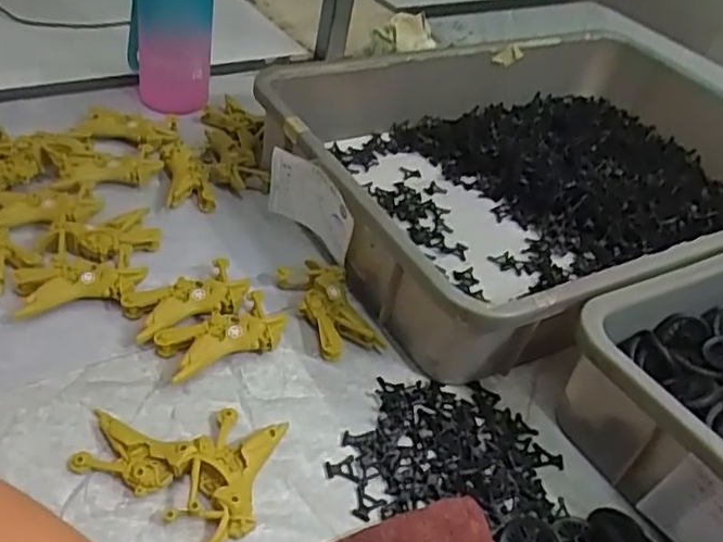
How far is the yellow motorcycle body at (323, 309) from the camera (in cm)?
55.9
